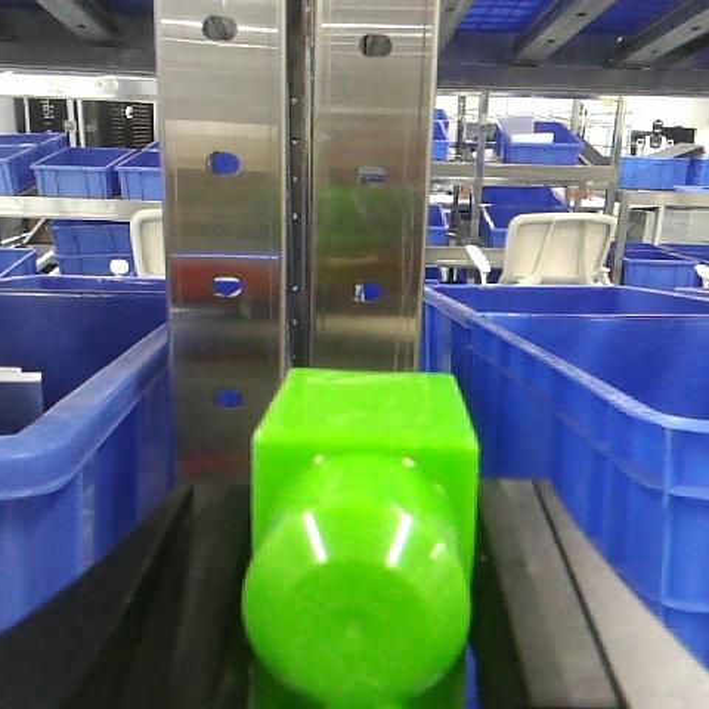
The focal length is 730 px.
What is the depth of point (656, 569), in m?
0.315
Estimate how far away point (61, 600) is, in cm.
8.6
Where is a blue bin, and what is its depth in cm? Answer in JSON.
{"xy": [683, 436], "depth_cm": 30.1}
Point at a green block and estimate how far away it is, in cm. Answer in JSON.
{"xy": [364, 495], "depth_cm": 9.2}
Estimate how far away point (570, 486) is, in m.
0.398
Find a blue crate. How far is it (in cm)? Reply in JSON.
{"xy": [3, 517], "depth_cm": 24.2}
